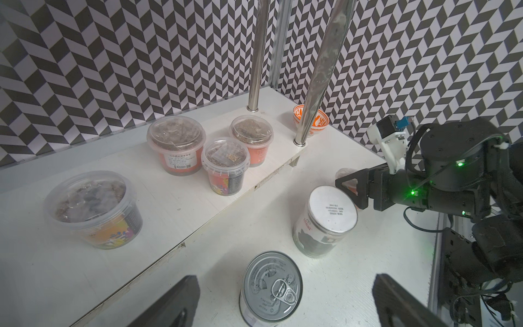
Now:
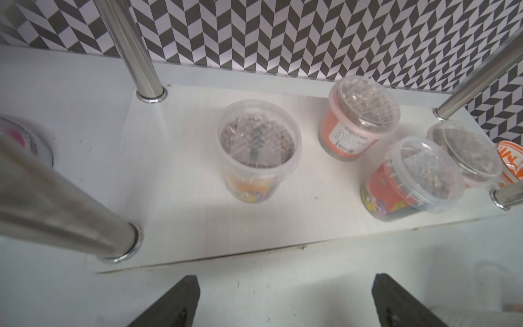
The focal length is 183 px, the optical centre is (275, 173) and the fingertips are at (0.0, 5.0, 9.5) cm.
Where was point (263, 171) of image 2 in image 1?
[105, 215]
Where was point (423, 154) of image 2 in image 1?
[223, 146]
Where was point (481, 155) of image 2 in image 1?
[261, 128]
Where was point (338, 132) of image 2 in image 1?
[169, 160]
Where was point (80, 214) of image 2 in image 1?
out of view
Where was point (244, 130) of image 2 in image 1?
[78, 199]
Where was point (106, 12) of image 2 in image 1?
out of view
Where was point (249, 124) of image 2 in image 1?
[80, 194]
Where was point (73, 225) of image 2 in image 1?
out of view
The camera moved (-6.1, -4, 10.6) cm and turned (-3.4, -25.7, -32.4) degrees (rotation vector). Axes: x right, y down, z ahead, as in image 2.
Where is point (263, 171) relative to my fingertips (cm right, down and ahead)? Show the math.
Same point in image 1: (105, 215)
Lens distortion: small
With the camera's turn undone = (105, 215) rotated by (3.4, 25.7, 32.4) degrees = (221, 141)
Shift in x = 221 - 263 = -42 px
Pixels from centre = 221 - 275 = -54 px
Depth = (focal length * move right - pixels from centre * move ahead) / shift = (183 * (-6.1) - (-54) * 10.6) / (-42) = (-1116.3 - (-572.4)) / (-42) = -543.9 / (-42) = 12.9 cm
Right of the camera = (x - centre x) * depth / focal length = (263 - 275) * 12.9 / 183 = -0.8 cm
Down from the camera = (y - centre y) * depth / focal length = (171 - 173) * 12.9 / 183 = -0.1 cm
From the fingertips = (right, down, depth) - fingertips = (-0.8, -0.1, 12.9) - (0.0, 5.0, 9.5) = (-0.8, -5.1, 3.4) cm
If I closed now, would that point be between the fingertips? no
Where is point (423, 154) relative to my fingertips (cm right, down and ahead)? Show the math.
Same point in image 1: (223, 146)
Lens distortion: small
With the camera's turn undone = (223, 146) rotated by (3.4, 25.7, 32.4) degrees = (328, 134)
Shift in x = 328 - 423 = -95 px
Pixels from centre = 328 - 275 = 53 px
Depth = (focal length * move right - pixels from centre * move ahead) / shift = (183 * (-6.1) - 53 * 10.6) / (-95) = (-1116.3 - 561.8) / (-95) = -1678.1 / (-95) = 17.7 cm
Right of the camera: about 14.2 cm
Down from the camera: about -1.7 cm
From the fingertips = (right, down, depth) - fingertips = (14.2, -1.7, 17.7) - (0.0, 5.0, 9.5) = (14.2, -6.7, 8.2) cm
If I closed now, would that point be between the fingertips? no
